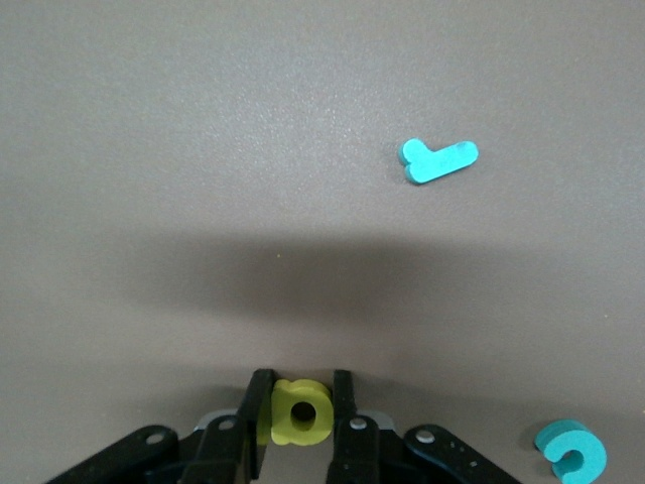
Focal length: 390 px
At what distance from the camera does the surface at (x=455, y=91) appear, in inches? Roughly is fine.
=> About 6in
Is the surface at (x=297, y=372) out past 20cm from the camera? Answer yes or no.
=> No
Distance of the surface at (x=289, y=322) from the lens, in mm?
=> About 154mm
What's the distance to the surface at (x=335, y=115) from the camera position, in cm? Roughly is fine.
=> About 15cm
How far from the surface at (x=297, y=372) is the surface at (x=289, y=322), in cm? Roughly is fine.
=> About 2cm
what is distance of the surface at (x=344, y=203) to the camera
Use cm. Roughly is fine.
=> About 15cm
